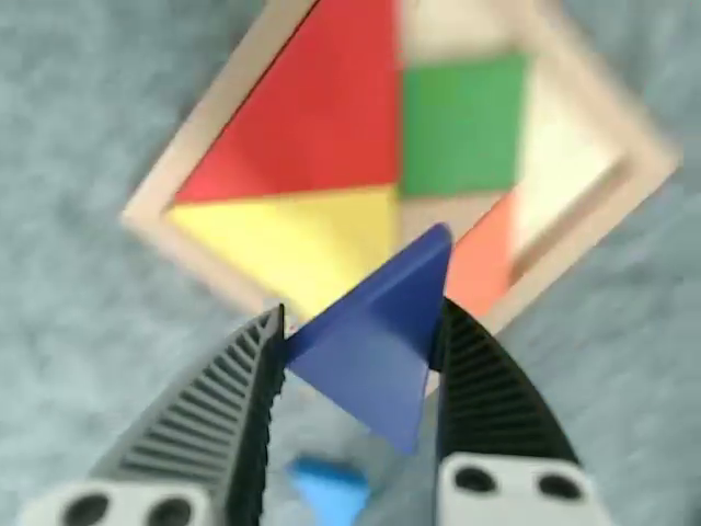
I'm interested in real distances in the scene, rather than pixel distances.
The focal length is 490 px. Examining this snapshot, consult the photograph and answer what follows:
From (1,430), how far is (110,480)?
16.3cm

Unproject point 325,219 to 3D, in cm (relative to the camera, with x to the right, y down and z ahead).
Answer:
(-0.7, -1.4, 15.3)

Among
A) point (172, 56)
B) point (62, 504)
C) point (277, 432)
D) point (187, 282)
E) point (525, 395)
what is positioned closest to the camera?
point (62, 504)

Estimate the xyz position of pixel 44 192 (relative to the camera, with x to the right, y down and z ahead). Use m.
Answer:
(-0.097, -0.024, 0.159)

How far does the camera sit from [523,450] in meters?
0.08

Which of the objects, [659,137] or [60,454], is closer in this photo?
[659,137]

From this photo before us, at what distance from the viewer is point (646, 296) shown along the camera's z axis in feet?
0.58

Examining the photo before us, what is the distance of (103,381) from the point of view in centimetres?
18.8

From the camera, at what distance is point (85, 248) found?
166mm

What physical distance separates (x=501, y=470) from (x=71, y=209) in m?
0.15

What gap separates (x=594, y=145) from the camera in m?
0.15

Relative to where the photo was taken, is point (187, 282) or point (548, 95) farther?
point (187, 282)

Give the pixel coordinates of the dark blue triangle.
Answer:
(372, 351)

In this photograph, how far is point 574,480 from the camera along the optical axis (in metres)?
0.07

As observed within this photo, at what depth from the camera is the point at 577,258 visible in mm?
160

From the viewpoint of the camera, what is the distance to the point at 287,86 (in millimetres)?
137

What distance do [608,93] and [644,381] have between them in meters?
0.11

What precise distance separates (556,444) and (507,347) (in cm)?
10.4
